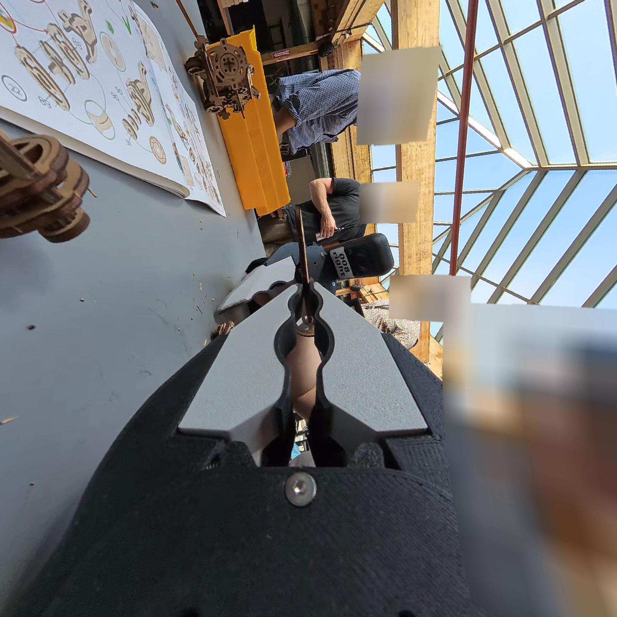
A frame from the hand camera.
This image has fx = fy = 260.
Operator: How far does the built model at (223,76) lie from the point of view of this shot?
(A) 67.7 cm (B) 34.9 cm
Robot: (B)
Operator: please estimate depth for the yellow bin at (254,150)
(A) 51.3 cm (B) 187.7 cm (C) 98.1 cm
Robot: (A)
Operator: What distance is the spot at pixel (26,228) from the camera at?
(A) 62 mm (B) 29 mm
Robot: (A)
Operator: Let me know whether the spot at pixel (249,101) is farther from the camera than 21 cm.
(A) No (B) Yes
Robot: (B)
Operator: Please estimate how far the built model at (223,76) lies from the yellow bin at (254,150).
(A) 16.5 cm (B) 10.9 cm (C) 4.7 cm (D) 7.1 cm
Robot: (A)
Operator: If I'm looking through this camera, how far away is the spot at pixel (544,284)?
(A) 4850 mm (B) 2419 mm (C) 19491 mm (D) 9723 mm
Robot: (A)
